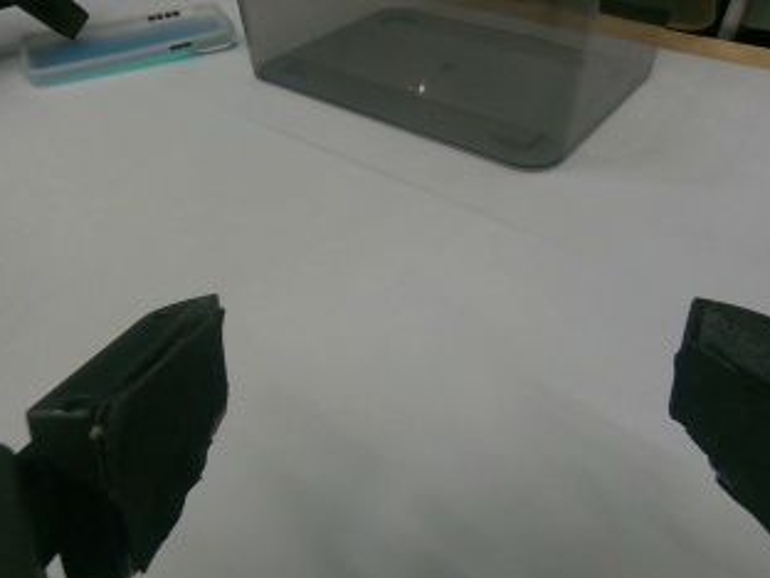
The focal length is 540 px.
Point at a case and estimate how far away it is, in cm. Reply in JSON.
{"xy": [124, 43], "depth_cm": 39.6}
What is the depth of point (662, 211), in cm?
24.4
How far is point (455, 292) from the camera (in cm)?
21.2
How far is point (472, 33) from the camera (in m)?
0.241
